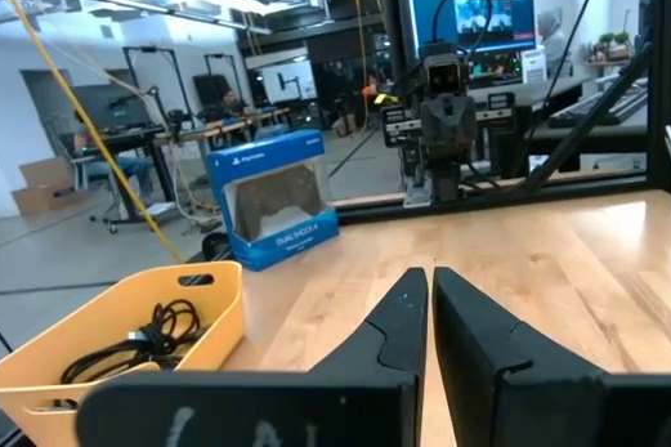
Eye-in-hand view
Are the gripper fingertips closer than 70 centimetres to the yellow bin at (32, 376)?
Answer: Yep
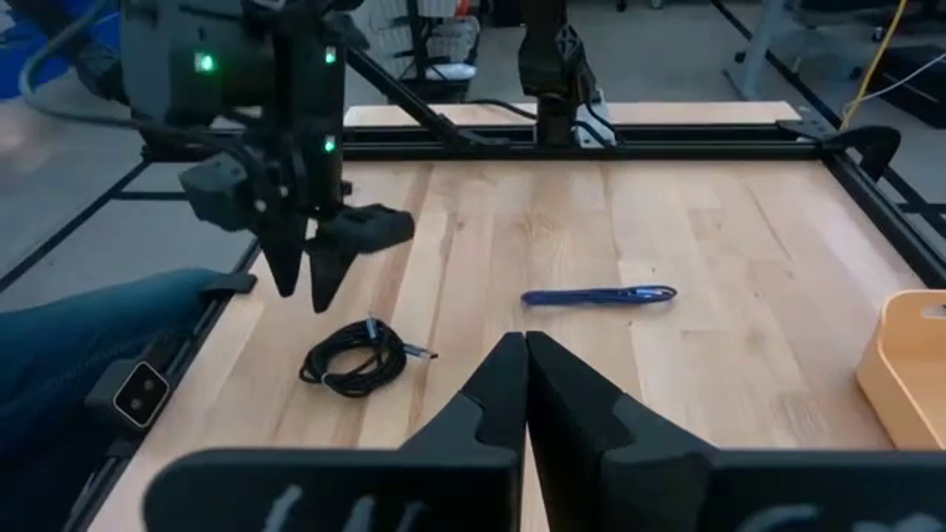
Are the gripper fingertips closer than 90 centimetres to the yellow bin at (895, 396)?
Answer: Yep
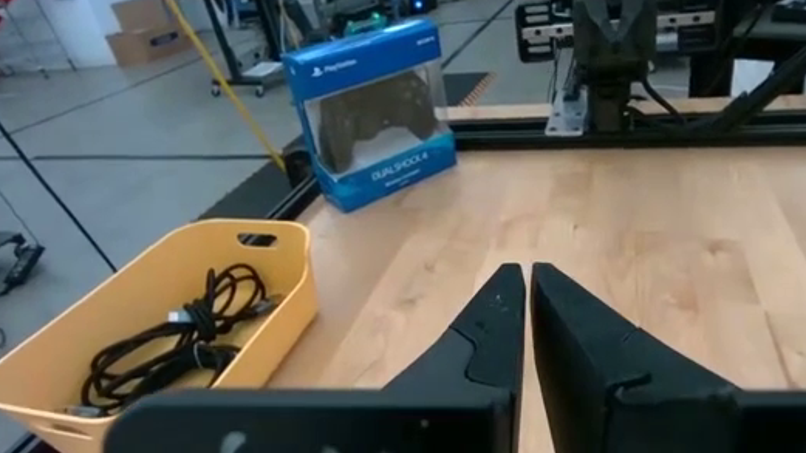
Are the gripper fingertips closer than 90 centimetres to the yellow bin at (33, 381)?
Answer: Yep
